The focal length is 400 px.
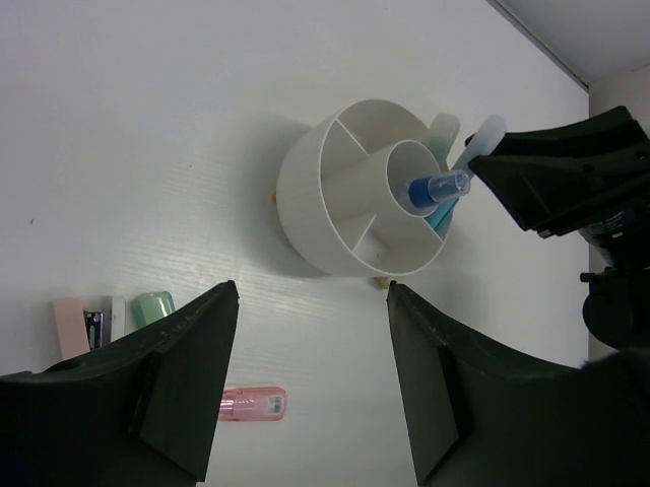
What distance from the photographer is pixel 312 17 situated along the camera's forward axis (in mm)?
419

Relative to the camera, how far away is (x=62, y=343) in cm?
25.2

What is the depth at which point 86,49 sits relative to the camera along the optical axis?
11.67 inches

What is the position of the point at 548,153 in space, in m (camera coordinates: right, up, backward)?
(0.177, 0.073, -0.317)

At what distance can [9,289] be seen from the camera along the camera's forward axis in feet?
0.84

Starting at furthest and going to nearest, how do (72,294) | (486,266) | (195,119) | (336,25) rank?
(486,266) > (336,25) > (195,119) > (72,294)

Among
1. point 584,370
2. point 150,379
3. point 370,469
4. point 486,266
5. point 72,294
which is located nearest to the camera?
point 584,370

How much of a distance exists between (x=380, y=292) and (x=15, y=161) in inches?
13.05

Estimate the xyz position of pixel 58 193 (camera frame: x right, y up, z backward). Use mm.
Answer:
(-190, 36, -277)

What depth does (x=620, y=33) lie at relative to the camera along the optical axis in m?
0.73

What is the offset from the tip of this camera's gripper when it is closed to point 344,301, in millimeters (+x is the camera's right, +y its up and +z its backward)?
(23, -40, -254)

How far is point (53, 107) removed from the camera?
0.28 metres

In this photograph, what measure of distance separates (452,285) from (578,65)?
63.9cm

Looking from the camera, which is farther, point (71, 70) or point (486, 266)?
point (486, 266)

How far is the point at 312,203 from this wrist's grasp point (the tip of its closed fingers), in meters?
0.16

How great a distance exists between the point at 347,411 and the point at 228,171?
0.840ft

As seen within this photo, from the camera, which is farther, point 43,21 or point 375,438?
point 375,438

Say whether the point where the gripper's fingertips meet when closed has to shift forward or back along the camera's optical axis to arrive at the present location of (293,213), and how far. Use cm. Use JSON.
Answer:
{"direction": "forward", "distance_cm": 17.7}

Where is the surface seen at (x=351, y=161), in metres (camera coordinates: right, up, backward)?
(0.019, 0.067, -0.326)

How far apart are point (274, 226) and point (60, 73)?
0.20 meters

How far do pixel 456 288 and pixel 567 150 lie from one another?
22.9 cm

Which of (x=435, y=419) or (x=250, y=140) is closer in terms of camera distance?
(x=435, y=419)

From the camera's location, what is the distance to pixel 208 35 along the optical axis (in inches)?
13.87

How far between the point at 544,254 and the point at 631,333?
0.32 meters

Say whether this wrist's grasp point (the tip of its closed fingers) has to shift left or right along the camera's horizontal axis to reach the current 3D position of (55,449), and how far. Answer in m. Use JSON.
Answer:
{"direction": "left", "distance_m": 0.032}

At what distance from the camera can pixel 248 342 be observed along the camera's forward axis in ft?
1.12

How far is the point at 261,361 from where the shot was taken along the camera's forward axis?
34.7cm
